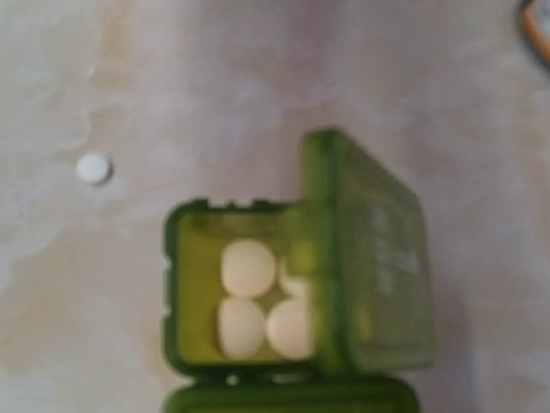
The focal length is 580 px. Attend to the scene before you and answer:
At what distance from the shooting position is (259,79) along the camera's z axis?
17.5 cm

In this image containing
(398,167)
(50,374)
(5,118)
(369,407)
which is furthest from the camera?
(398,167)

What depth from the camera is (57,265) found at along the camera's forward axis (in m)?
0.142

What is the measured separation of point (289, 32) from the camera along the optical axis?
7.23 inches

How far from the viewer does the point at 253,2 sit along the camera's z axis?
18.5cm

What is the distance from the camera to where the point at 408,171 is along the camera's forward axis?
17.4 cm

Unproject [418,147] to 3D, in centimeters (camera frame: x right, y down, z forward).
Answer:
(4.5, -1.9, 17.8)

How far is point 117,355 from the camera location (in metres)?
0.138

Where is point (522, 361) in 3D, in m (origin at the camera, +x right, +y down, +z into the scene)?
(0.073, 0.046, 0.160)

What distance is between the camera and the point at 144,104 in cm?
16.4

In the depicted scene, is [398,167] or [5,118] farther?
[398,167]

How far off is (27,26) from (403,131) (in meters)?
0.121

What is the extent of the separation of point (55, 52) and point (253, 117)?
63 mm

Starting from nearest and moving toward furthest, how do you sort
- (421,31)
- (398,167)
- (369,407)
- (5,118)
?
1. (369,407)
2. (5,118)
3. (398,167)
4. (421,31)

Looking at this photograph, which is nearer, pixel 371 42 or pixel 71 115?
pixel 71 115

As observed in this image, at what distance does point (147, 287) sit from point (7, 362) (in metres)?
0.039

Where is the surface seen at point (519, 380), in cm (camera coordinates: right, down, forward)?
(7.1, 5.1, 15.7)

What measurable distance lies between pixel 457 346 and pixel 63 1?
158mm

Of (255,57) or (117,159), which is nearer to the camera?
(117,159)

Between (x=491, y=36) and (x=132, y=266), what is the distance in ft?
0.499

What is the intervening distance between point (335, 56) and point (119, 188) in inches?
3.20

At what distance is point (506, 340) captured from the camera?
161 millimetres

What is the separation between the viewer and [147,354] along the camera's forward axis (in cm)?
13.9
